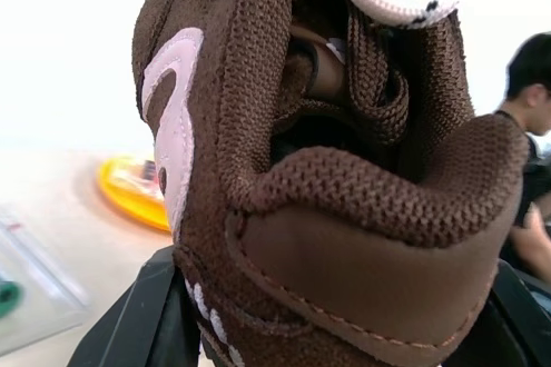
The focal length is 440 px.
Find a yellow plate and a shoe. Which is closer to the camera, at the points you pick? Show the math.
Yellow plate: pixel (143, 206), depth ≈ 49.1 cm
Shoe: pixel (341, 195), depth ≈ 5.3 cm
Comparison: 5.3 < 49.1
Closer: shoe
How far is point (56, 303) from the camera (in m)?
0.34
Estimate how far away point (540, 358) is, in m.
0.06
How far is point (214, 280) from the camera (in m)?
0.07
